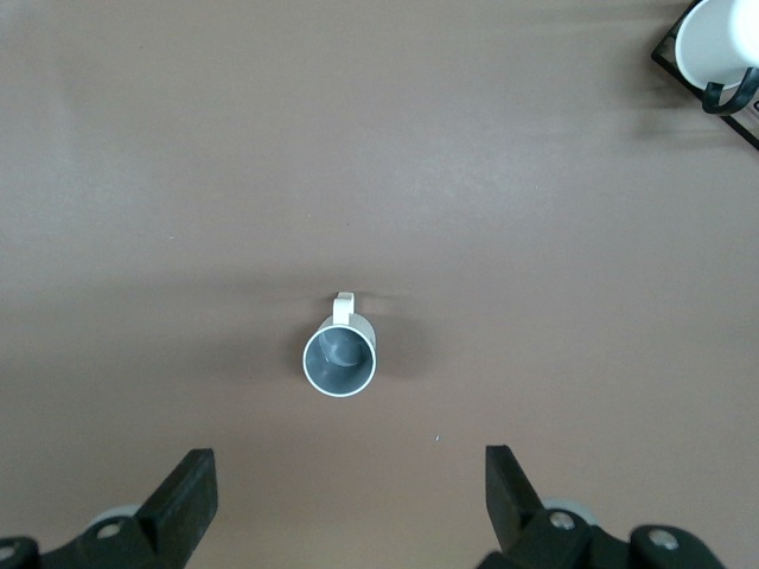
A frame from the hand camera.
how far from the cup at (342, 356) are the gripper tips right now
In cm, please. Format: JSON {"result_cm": 43.8}
